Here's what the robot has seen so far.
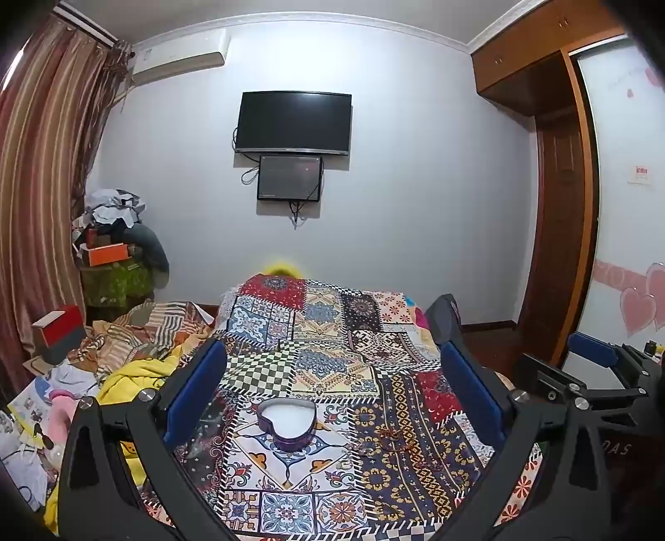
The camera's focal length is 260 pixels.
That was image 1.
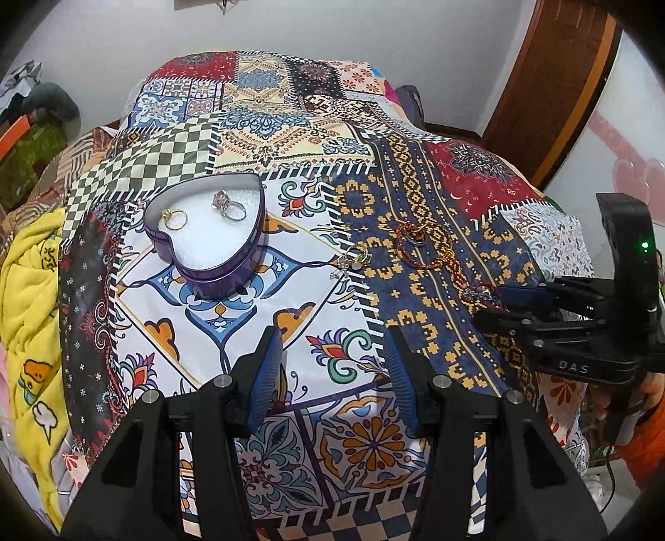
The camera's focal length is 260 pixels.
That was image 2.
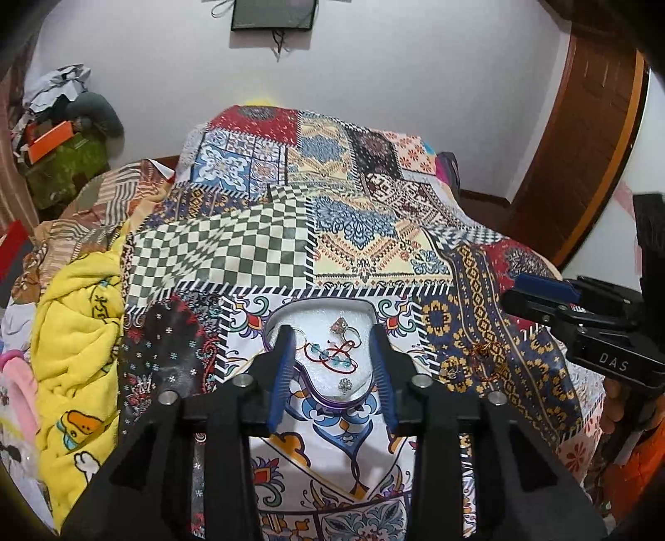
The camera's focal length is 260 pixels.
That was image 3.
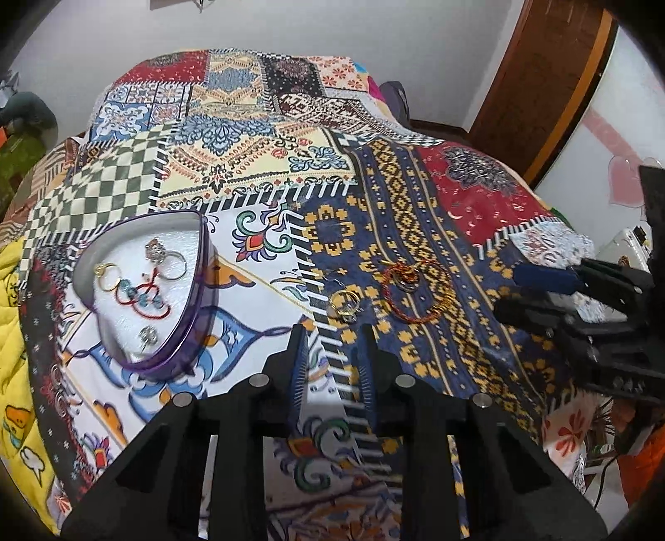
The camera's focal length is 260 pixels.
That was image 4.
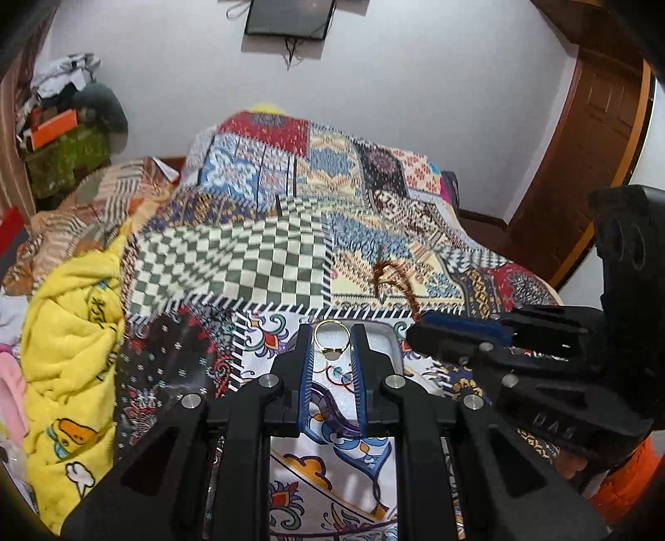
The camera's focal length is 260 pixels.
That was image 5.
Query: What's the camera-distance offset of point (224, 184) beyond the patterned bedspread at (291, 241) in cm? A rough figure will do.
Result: 16 centimetres
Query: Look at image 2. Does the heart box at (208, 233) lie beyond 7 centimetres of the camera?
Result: yes
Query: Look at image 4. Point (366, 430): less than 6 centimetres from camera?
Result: no
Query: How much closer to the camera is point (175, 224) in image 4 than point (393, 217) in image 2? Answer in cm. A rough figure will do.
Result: 11 centimetres
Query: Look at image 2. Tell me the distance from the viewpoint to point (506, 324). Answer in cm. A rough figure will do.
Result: 15 centimetres
